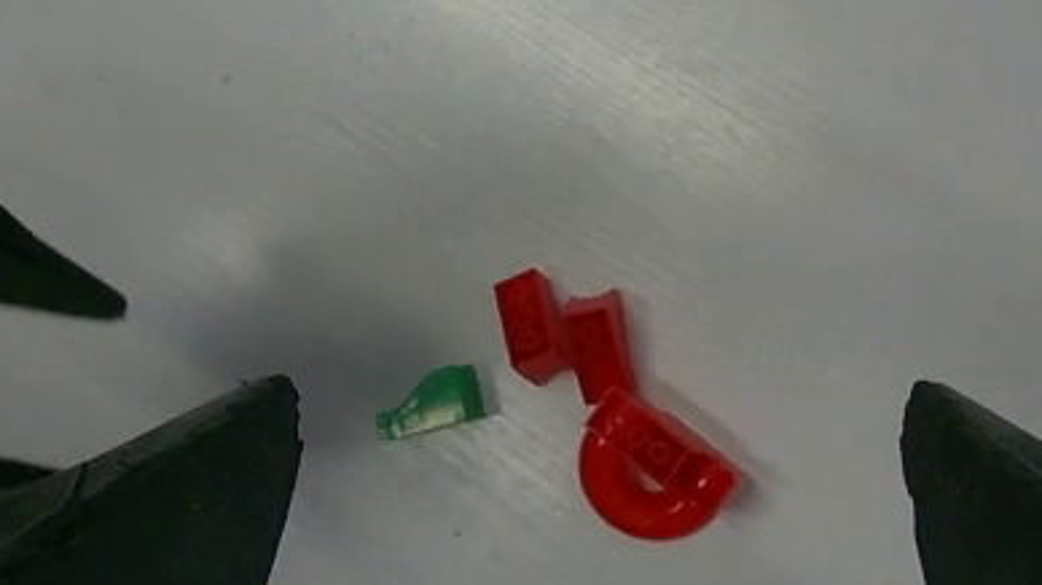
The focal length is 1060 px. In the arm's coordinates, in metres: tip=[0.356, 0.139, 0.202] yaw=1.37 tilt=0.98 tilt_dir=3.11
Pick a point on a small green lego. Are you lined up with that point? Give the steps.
Small green lego: at (447, 398)
Spot straight below the gripper: (770, 379)
Gap right in the picture ≈ -0.105 m
Gap up in the picture ≈ -0.007 m
Picture right, in the arm's axes = (cos(yaw), sin(yaw)) = (cos(1.37), sin(1.37)) = (0.199, 0.980)
Picture up, in the arm's axes = (-sin(yaw), cos(yaw)) = (-0.980, 0.199)
Move = gap right * picture right + gap up * picture up = -0.105 * (0.199, 0.980) + (-0.007) * (-0.980, 0.199) = (-0.014, -0.104) m
Target = tip + move = (0.356, 0.139) + (-0.014, -0.104) = (0.342, 0.035) m
Length of the move = sqrt((-0.014)^2 + (-0.104)^2) = 0.105 m
Lined up (within 0.02 m)? 0.105 >= 0.02, so no
